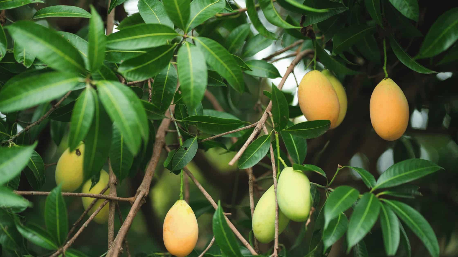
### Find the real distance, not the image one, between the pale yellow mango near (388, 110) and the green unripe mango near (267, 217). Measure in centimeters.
19.2

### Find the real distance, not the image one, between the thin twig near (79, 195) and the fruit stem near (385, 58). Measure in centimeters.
39.5

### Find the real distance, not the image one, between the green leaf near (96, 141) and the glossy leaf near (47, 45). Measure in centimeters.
9.3

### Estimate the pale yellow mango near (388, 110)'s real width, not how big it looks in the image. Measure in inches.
1.8

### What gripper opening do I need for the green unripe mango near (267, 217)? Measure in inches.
1.5

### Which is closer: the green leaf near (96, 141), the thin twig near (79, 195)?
green leaf

